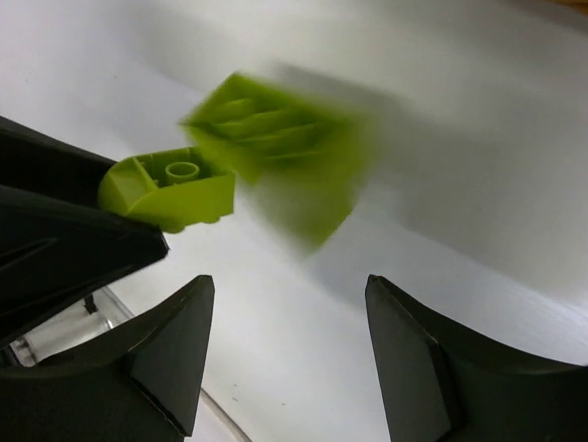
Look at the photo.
distance from camera to the point at <288, 405> = 0.27 metres
depth reading for the point at <294, 410> = 0.27 metres
the point at <386, 195> depth estimate = 0.17 metres
the point at <333, 32> camera distance = 0.16 metres
distance from camera to the point at <77, 339> = 0.40 metres
sensor-to-point at <487, 215> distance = 0.14 metres
camera depth of the point at <108, 5> = 0.26 metres
